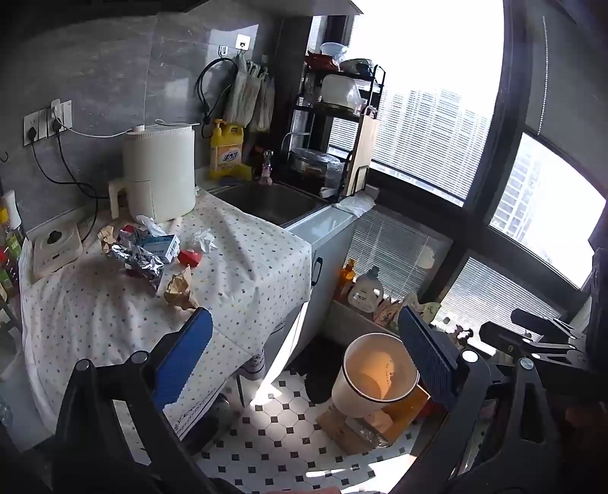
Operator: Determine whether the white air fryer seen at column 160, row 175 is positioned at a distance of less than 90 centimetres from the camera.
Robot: Yep.
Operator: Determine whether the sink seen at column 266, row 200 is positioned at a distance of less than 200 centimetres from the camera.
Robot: Yep.
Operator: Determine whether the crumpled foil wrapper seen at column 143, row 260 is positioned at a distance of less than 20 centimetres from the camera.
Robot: Nope.
